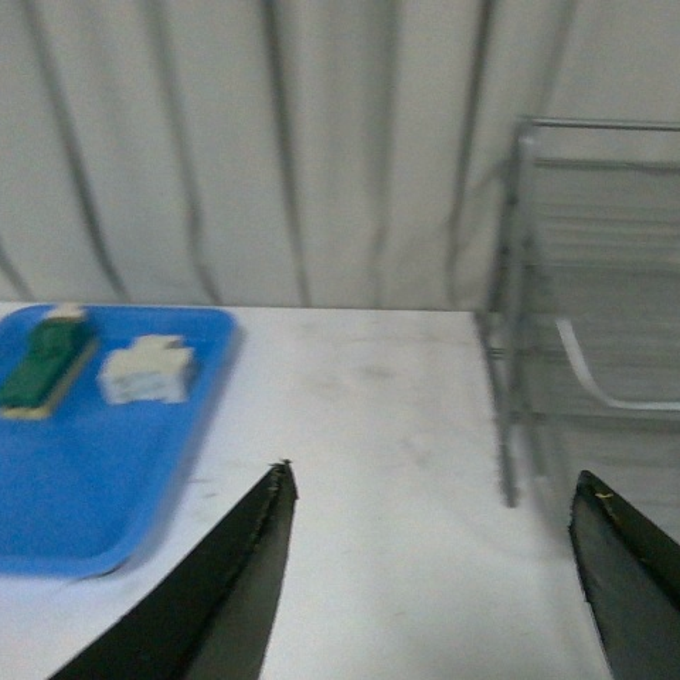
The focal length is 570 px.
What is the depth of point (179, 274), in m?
0.649
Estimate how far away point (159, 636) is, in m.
0.062
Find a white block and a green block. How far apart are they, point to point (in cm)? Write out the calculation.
White block: pixel (145, 371), depth ~ 54.3 cm
Green block: pixel (44, 366), depth ~ 56.3 cm
Offset in the image plane ~ 11.0 cm
Depth offset = 56.3 - 54.3 = 2.0 cm
Straight-line distance = sqrt(offset in the image plane**2 + depth offset**2) = sqrt(11.0**2 + 2.0**2) = 11.2 cm
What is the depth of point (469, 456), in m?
0.496
